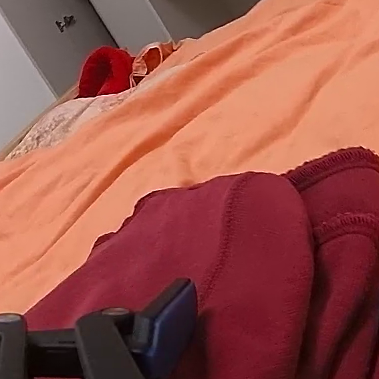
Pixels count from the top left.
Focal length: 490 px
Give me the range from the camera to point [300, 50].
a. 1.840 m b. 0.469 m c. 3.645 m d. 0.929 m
b.
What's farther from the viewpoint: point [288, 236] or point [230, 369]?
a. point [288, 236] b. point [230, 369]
a.
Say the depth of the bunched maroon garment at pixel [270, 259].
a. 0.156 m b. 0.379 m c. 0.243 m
a.
